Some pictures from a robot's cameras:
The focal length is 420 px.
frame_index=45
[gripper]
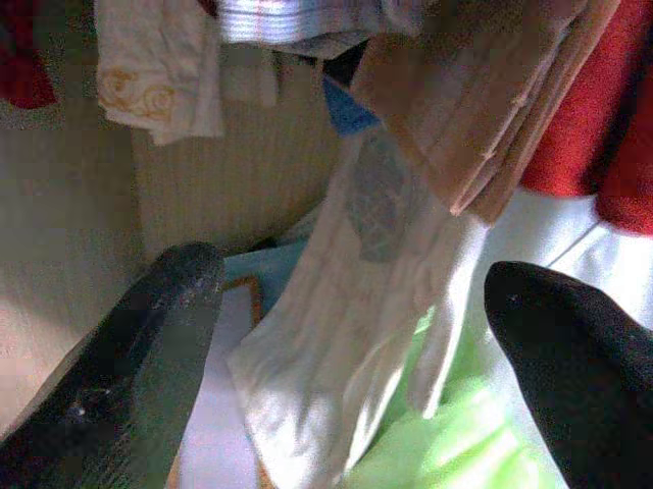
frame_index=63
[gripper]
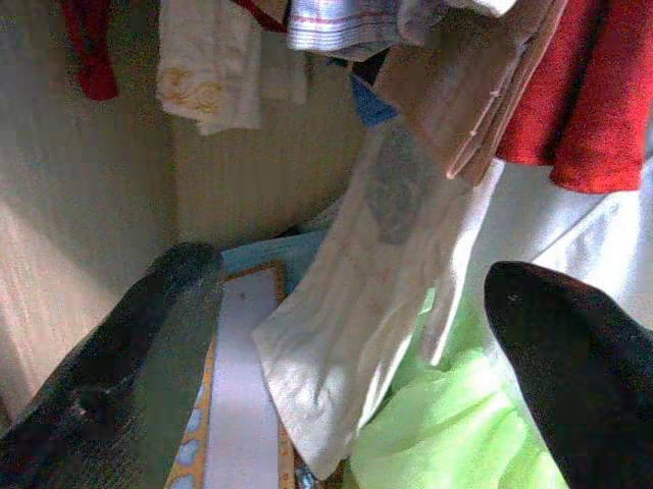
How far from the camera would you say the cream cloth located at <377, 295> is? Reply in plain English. The camera sees the cream cloth located at <377, 295> at a depth of 44.7 centimetres.
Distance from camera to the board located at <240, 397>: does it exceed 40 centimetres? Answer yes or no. yes
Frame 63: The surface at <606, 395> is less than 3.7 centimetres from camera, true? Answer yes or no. no
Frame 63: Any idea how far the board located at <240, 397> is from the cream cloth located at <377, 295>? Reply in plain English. The direct distance between the board located at <240, 397> and the cream cloth located at <377, 295> works out to 22.1 centimetres.
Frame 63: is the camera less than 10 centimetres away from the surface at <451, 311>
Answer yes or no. no
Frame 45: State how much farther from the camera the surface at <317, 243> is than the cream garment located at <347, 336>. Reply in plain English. Relative to the cream garment located at <347, 336>, the surface at <317, 243> is further back by 7.2 centimetres.
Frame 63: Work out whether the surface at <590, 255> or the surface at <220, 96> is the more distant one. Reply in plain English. Of the surface at <590, 255> and the surface at <220, 96>, the more distant from the viewpoint is the surface at <220, 96>.
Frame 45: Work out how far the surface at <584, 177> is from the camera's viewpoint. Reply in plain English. The depth of the surface at <584, 177> is 11.0 centimetres.
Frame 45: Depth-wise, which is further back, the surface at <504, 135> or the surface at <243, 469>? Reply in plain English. Of the surface at <504, 135> and the surface at <243, 469>, the more distant from the viewpoint is the surface at <243, 469>.
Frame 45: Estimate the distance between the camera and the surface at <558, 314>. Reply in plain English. The range from the camera to the surface at <558, 314> is 7.5 centimetres.
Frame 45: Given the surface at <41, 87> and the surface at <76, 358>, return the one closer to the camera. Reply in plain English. The surface at <41, 87> and the surface at <76, 358> differ in depth, and the closer of them is the surface at <76, 358>.
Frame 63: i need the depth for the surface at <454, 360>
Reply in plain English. The picture puts the surface at <454, 360> at a depth of 36.4 centimetres.
